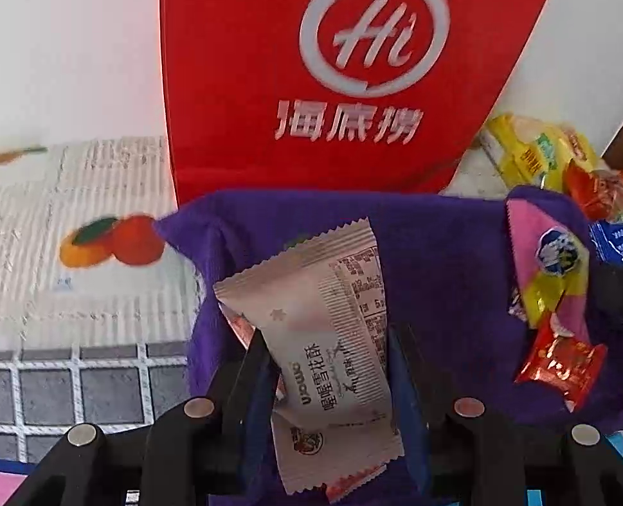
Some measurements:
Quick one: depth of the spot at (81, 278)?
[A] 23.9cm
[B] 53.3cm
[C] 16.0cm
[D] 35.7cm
[A]
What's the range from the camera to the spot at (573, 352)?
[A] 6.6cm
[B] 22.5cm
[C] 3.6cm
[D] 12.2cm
[B]
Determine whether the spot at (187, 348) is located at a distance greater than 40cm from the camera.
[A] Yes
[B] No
[B]
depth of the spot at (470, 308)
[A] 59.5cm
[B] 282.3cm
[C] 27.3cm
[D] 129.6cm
[C]
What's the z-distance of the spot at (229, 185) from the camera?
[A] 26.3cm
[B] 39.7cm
[A]
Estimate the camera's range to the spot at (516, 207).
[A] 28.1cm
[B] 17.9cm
[A]
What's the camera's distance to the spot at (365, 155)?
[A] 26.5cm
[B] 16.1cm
[A]
